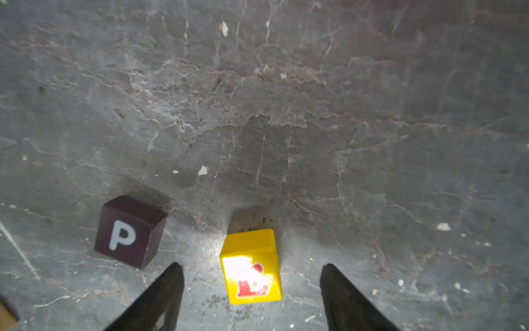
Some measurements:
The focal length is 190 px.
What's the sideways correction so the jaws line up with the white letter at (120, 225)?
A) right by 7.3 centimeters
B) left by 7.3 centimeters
B

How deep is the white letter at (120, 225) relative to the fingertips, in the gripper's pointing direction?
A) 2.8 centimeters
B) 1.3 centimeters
B

